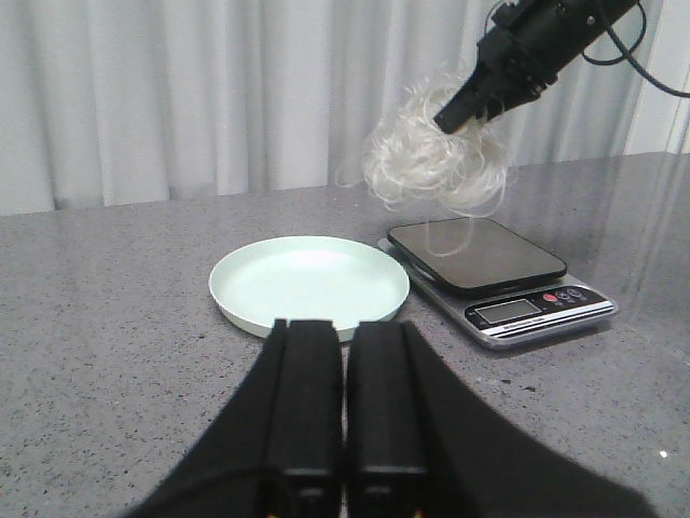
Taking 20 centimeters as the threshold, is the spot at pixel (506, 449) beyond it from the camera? No
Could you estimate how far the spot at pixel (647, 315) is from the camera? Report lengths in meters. 0.493 meters
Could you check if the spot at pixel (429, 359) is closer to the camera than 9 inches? Yes
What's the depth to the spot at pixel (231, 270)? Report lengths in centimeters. 51.4 centimeters
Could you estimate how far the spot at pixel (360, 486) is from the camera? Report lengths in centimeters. 7.6 centimeters
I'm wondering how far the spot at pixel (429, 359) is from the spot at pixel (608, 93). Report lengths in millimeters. 1081 millimeters
